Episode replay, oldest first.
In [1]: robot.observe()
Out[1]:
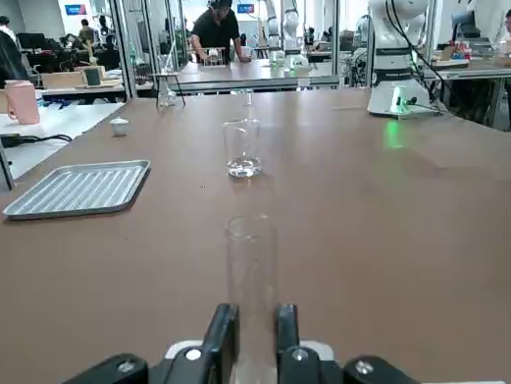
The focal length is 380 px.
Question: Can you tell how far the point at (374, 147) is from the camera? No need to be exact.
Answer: About 891mm.

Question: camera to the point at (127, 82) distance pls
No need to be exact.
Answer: About 1880mm.

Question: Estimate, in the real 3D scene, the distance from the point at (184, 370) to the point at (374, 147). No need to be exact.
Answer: About 859mm.

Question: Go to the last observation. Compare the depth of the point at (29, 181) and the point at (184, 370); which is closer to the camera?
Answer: The point at (184, 370).

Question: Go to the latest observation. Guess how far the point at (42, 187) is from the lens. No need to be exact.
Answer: About 754mm.

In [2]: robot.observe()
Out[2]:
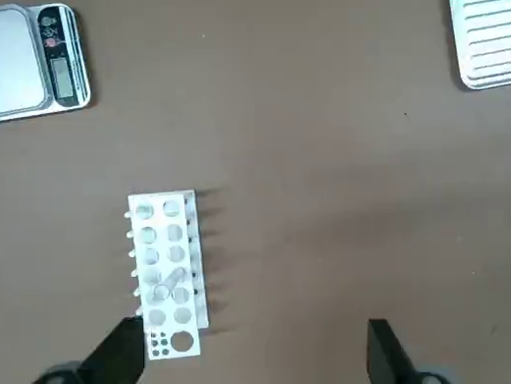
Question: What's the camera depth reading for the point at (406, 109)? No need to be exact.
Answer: About 594mm.

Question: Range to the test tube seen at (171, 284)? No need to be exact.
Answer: About 517mm.

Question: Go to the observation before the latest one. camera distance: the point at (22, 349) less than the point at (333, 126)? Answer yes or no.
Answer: Yes.

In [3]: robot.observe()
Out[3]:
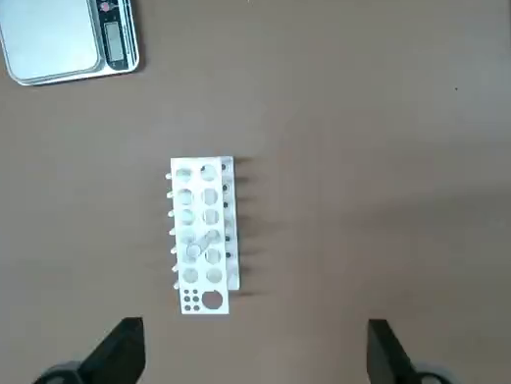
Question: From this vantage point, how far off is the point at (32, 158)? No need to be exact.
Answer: About 655mm.

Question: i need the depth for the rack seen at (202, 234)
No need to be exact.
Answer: About 538mm.

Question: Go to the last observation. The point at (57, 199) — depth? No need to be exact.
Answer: About 659mm.

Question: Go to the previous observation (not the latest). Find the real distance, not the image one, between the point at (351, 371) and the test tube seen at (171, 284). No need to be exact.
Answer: About 344mm.

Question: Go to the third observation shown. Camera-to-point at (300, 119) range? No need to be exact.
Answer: About 591mm.

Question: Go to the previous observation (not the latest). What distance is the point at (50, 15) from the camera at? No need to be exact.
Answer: About 566mm.

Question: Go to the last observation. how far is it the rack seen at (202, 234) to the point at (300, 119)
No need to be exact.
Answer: About 230mm.

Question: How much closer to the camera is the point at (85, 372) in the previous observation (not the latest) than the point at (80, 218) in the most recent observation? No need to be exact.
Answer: 550mm.

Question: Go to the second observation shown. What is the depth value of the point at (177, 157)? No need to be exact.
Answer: About 598mm.

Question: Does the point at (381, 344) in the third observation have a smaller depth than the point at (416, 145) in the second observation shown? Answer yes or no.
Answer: Yes.

